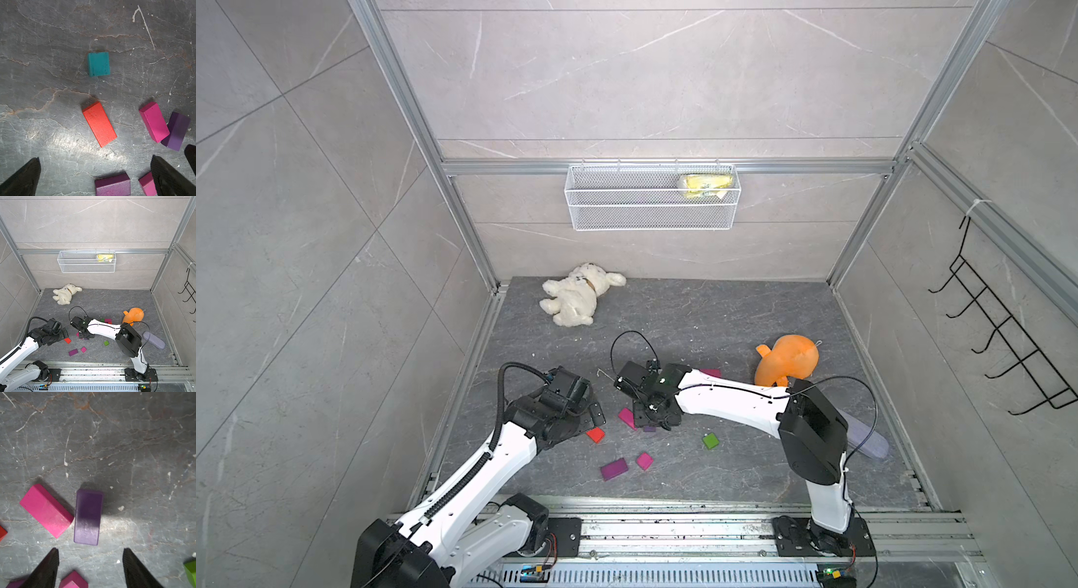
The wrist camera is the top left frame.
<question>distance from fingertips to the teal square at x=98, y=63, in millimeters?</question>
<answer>My estimate: 120 millimeters.</answer>
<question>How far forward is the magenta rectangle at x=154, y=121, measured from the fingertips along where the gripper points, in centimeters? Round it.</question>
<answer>10 centimeters.</answer>
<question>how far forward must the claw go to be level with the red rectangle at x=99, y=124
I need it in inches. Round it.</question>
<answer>It's 3 inches.</answer>
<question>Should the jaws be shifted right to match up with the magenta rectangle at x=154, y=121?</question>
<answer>Yep</answer>
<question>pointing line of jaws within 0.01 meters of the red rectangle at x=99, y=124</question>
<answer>Nope</answer>
